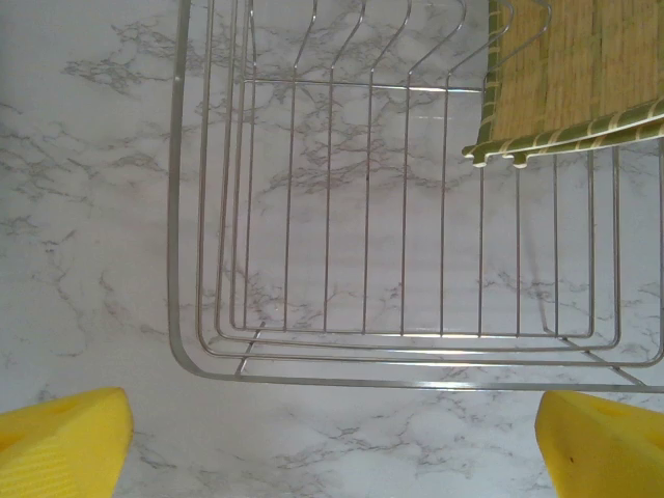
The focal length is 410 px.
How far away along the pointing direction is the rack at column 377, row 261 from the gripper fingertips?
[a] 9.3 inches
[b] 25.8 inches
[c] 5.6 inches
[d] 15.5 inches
[a]
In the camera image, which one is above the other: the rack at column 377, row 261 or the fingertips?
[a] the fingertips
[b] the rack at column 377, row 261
[b]
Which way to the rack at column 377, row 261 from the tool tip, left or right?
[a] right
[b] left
[a]
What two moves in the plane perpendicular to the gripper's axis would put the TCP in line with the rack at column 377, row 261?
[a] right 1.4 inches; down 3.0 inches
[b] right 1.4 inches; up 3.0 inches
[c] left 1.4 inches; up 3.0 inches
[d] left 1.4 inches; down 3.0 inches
[a]
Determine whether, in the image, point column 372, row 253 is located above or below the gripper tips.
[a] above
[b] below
[a]
